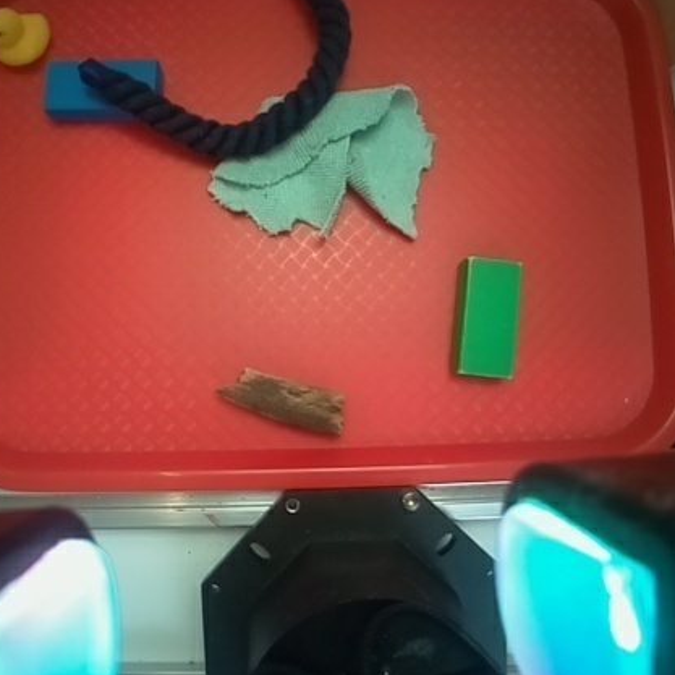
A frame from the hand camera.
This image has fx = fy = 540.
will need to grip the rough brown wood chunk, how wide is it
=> approximately 0.022m
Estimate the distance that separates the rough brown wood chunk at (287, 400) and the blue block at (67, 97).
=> approximately 0.200m
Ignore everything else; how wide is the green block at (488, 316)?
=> approximately 0.033m
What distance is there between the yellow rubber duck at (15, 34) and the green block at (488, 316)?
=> approximately 0.294m
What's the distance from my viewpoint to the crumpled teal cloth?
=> approximately 0.282m
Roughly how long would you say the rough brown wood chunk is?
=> approximately 0.063m
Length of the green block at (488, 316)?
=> approximately 0.062m
